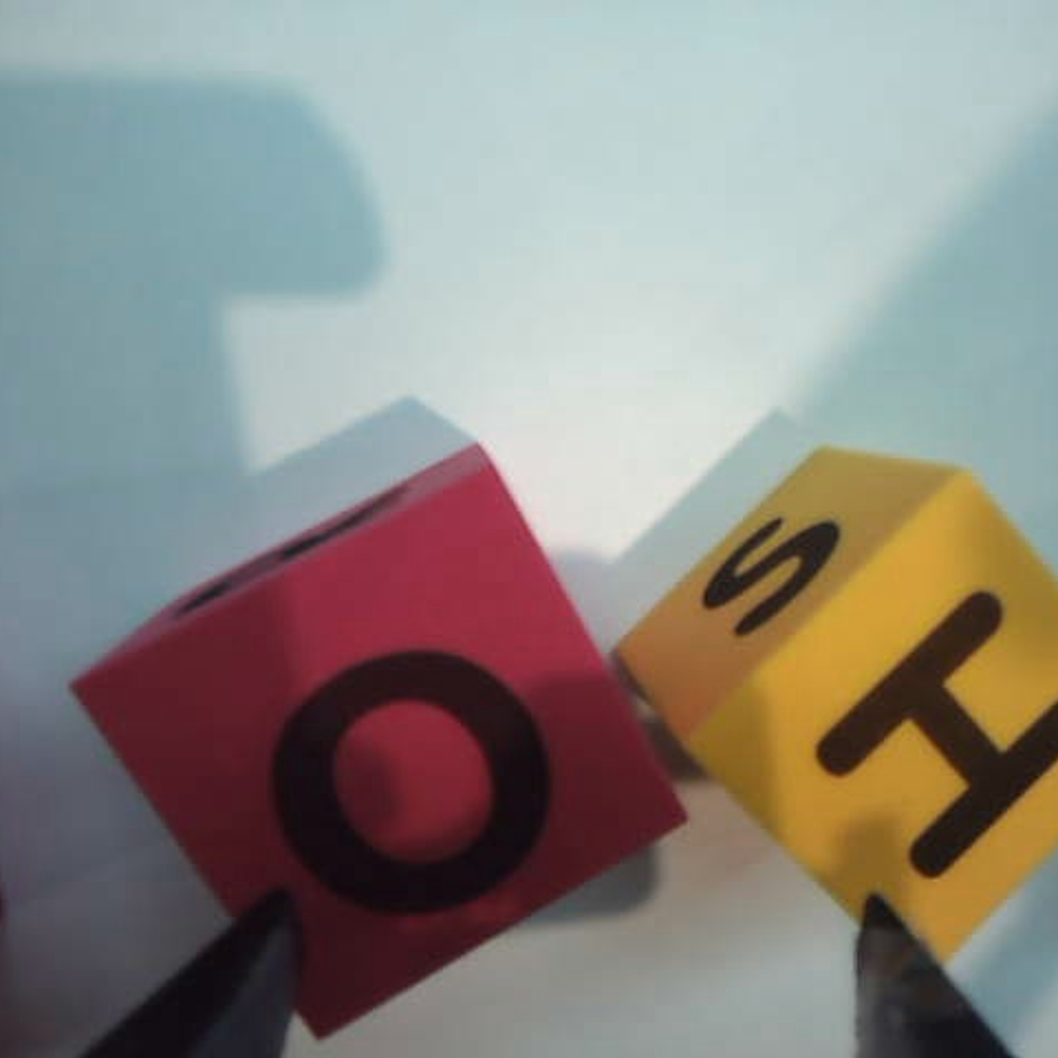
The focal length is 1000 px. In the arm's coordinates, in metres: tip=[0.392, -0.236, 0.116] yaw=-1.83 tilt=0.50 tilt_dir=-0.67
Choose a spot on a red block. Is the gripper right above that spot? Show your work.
Red block: at (378, 726)
Where the gripper would land: (549, 834)
Gap right in the image ≈ -0.019 m
Gap up in the image ≈ 0.014 m
Image right, in the arm's axes = (cos(yaw), sin(yaw)) = (cos(-1.83), sin(-1.83)) = (-0.256, -0.967)
Image up, in the arm's axes = (-sin(yaw), cos(yaw)) = (0.967, -0.256)
Move = gap right * image right + gap up * image up = -0.019 * (-0.256, -0.967) + 0.014 * (0.967, -0.256) = (0.018, 0.015) m
New position = tip + move = (0.392, -0.236) + (0.018, 0.015) = (0.410, -0.221) m
Distance to move = sqrt(0.018^2 + 0.015^2) = 0.023 m
Lined up (within 0.02 m)? 0.023 >= 0.02, so no
